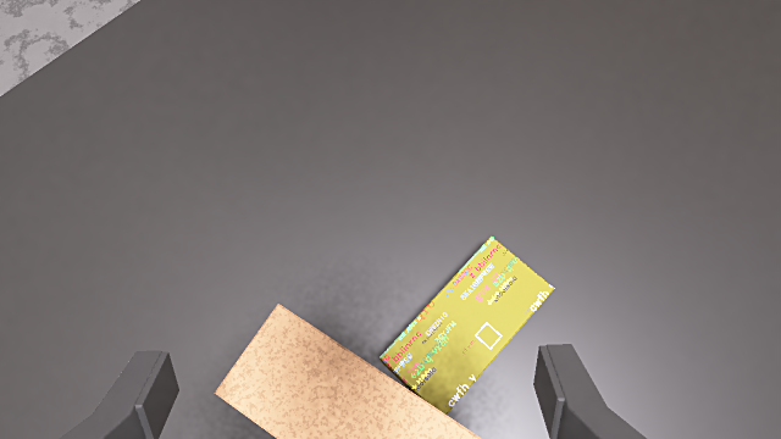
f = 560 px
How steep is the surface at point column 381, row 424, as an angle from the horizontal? 0 deg
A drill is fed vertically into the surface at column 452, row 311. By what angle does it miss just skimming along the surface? 90 deg
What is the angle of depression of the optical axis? 70 deg
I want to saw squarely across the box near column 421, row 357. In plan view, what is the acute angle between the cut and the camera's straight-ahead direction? 47 deg
